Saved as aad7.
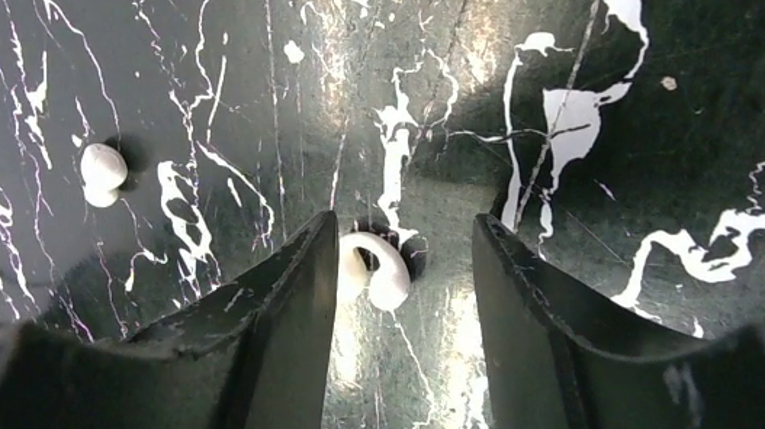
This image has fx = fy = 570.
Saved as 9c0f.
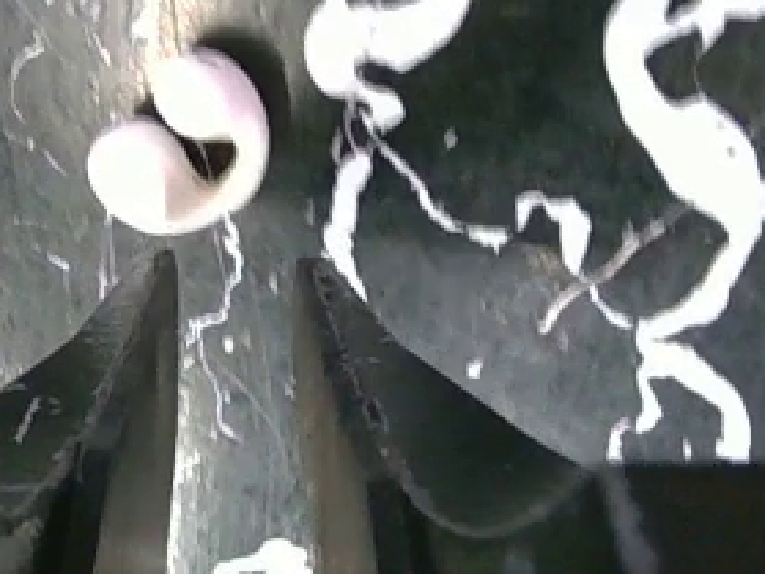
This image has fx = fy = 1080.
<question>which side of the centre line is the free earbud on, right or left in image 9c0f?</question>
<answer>Left.</answer>
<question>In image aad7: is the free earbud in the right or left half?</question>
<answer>Left.</answer>
